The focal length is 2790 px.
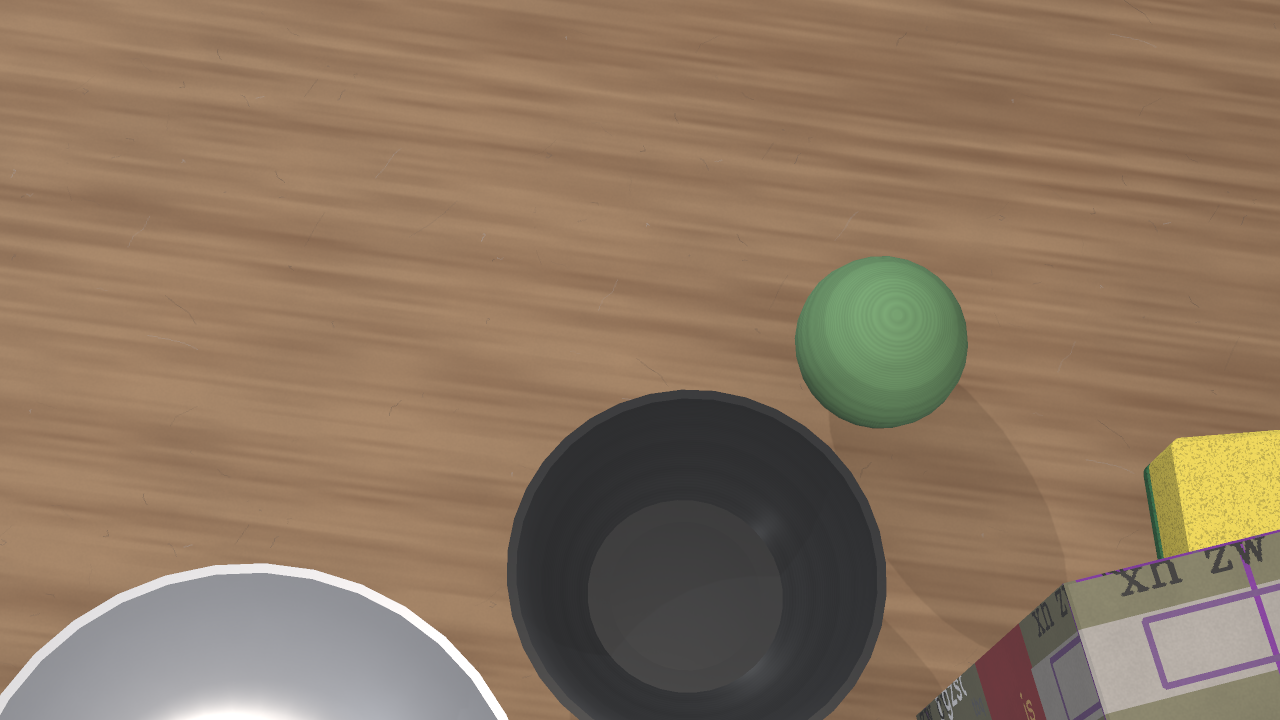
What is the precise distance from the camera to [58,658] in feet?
2.79

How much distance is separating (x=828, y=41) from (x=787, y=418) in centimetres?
15.5

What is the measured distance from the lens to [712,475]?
917 mm

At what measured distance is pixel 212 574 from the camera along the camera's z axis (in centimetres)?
86.0

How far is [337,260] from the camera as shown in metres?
0.94

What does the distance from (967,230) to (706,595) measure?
161mm

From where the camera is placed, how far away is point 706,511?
36.22 inches

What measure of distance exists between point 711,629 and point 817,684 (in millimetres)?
43

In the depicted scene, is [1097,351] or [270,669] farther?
[1097,351]

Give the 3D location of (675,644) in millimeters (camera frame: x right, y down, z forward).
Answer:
(12, 92, 905)

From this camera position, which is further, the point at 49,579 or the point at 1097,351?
the point at 1097,351

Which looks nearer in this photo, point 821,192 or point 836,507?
point 836,507

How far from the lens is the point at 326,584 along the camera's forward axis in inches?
33.99

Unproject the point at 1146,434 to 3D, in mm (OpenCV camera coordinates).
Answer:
(172, 25, 949)

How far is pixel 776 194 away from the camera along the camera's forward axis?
961mm

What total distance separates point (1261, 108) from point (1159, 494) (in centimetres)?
15.6

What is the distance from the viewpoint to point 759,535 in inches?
36.19
